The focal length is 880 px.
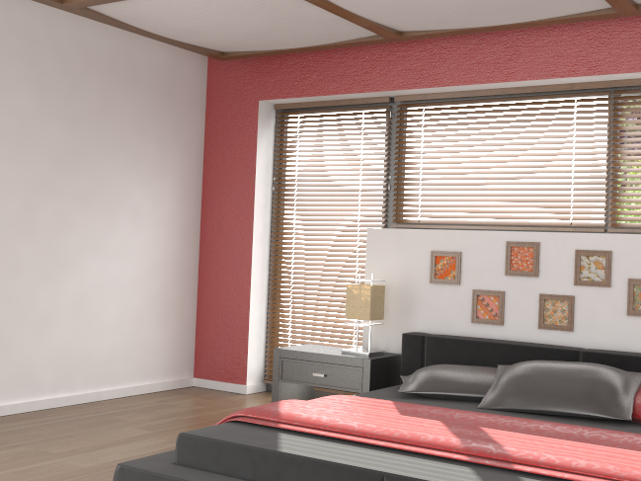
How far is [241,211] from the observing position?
634 cm

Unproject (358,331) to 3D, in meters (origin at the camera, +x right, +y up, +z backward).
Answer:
(0.23, -0.56, -5.40)

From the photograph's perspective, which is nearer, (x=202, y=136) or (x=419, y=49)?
(x=419, y=49)

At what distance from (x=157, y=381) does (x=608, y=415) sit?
11.0ft

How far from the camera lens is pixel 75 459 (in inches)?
164

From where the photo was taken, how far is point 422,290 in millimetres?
5404

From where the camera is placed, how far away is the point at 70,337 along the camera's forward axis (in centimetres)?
555

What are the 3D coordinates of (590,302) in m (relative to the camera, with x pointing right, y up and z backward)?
(1.49, -0.34, -4.83)

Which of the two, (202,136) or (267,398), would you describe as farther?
(202,136)

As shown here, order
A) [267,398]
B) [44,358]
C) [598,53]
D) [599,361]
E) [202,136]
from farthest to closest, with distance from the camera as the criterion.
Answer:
[202,136] → [267,398] → [44,358] → [598,53] → [599,361]

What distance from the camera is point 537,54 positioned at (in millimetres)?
5149

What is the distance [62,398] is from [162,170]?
1714mm

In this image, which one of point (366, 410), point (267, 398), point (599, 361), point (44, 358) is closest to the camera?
point (366, 410)

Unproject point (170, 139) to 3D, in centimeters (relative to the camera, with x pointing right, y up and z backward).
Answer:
(-107, 72, -626)

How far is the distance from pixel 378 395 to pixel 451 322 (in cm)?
98

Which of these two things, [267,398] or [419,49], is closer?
[419,49]

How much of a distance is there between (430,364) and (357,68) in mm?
2040

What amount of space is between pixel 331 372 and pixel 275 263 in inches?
53.4

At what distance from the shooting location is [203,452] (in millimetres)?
3331

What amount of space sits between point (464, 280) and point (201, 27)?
7.09 feet

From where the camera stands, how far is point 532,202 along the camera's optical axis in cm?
538

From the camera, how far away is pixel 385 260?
555 cm

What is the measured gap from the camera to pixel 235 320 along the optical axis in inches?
249
